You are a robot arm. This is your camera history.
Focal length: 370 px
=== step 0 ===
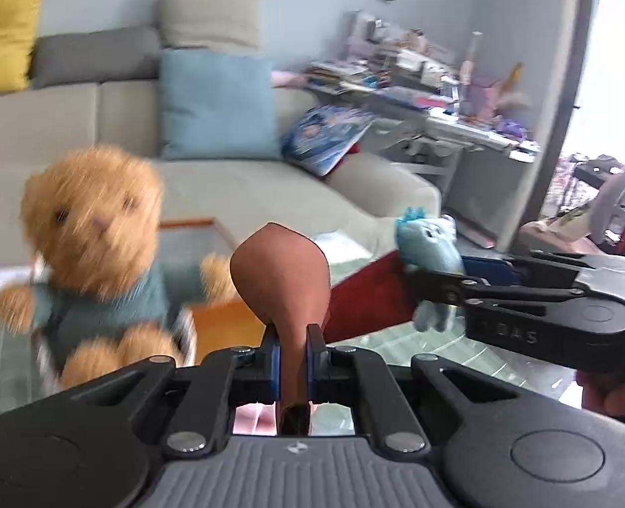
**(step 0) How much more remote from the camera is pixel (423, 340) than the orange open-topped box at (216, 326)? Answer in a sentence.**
The extra depth of pixel (423, 340) over the orange open-topped box at (216, 326) is 0.186 m.

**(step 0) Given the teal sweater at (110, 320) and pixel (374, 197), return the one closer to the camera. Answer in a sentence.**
Of pixel (374, 197) and the teal sweater at (110, 320), the one nearer the lens is the teal sweater at (110, 320).

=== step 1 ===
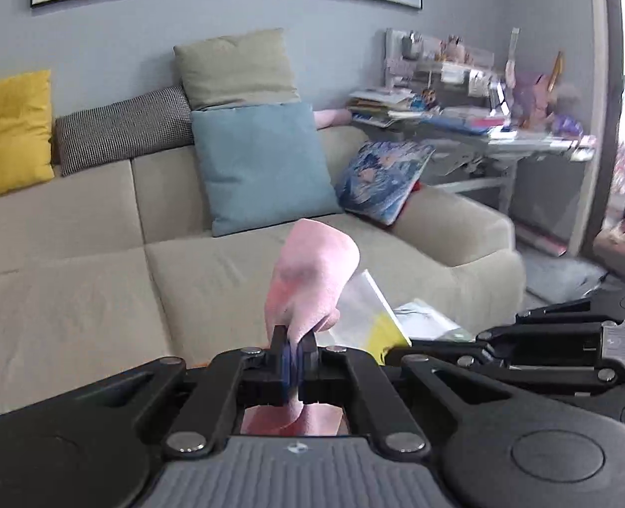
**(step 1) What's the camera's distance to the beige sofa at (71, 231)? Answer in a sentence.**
The z-distance from the camera to the beige sofa at (71, 231) is 1.002 m.

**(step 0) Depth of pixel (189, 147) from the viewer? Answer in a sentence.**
Pixel (189, 147) lies at roughly 1.131 m from the camera.

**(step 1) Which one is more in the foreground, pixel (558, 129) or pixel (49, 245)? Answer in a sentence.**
In the comparison between pixel (558, 129) and pixel (49, 245), the closer to the camera is pixel (49, 245).

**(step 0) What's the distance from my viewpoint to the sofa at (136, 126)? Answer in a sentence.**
The range from the camera to the sofa at (136, 126) is 1.136 m.

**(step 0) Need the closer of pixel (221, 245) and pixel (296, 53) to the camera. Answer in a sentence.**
Comparing pixel (221, 245) and pixel (296, 53), the smaller distance from the camera belongs to pixel (221, 245).

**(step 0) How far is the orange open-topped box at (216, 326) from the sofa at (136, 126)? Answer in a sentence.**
The segment joining the orange open-topped box at (216, 326) and the sofa at (136, 126) has a length of 1.021 m.

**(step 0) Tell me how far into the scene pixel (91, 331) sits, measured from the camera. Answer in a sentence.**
The estimated depth of pixel (91, 331) from the camera is 0.238 m.

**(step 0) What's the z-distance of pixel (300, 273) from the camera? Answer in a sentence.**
The camera is separated from pixel (300, 273) by 0.156 m.

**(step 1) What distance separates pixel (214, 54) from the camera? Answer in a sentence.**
In camera coordinates, pixel (214, 54) has a depth of 1.170 m.

